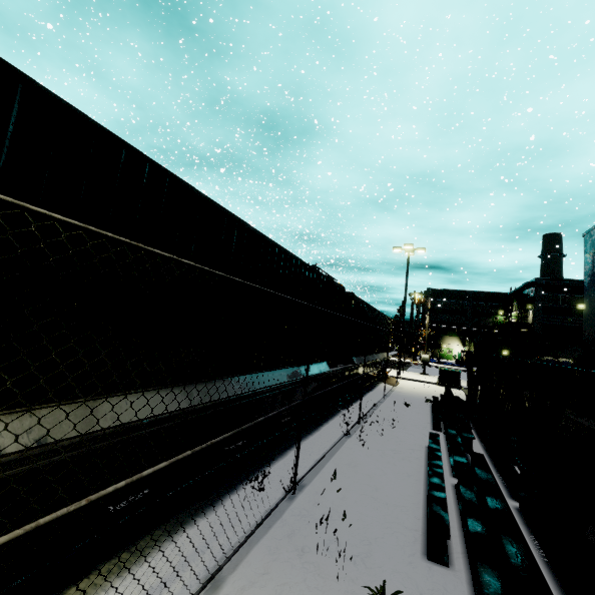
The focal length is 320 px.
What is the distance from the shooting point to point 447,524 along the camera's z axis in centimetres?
428

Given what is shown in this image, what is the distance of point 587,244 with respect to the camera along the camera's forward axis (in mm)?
9489

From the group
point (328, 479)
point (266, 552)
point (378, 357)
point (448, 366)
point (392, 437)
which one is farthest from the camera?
point (448, 366)

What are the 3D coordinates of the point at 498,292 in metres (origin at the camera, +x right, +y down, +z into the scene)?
(41.50, -0.90, 65.35)

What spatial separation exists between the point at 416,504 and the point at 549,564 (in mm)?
1787

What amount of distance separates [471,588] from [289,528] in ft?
7.26

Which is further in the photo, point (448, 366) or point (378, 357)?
point (448, 366)

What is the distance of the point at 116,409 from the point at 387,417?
1018cm

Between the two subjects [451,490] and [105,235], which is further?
[451,490]

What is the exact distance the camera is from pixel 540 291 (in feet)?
161

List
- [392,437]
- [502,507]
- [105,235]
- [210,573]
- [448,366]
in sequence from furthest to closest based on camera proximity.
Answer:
[448,366] > [392,437] > [502,507] > [210,573] > [105,235]

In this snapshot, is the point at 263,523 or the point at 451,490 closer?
the point at 263,523

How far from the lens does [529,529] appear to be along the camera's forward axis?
5100 millimetres

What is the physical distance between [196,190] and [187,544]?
4.08 m

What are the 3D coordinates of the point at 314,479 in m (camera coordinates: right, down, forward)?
(0.31, 3.34, 5.98)

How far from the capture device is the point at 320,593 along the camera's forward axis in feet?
11.2

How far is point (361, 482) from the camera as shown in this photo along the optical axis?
606 centimetres

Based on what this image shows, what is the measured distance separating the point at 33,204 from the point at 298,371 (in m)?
5.70

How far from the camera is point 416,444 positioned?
28.6ft

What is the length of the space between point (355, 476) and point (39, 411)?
554 cm

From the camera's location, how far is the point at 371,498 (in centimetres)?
552

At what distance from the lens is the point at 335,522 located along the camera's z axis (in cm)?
469

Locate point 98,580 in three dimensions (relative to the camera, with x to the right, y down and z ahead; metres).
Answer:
(-1.80, 2.57, 3.01)
